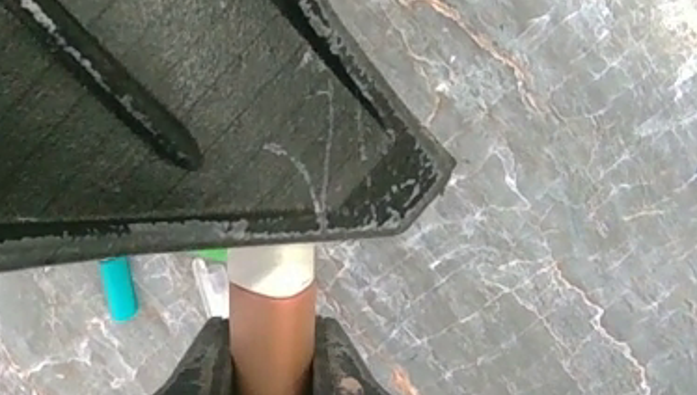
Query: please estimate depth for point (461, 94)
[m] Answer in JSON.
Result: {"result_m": 0.296}
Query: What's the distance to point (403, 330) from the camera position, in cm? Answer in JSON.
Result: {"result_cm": 33.6}
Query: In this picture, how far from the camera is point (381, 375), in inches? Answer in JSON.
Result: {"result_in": 13.6}
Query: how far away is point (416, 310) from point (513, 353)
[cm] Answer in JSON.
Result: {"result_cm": 4.2}
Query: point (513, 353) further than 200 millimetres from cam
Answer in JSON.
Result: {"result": true}
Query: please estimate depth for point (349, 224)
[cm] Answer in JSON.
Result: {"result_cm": 10.5}
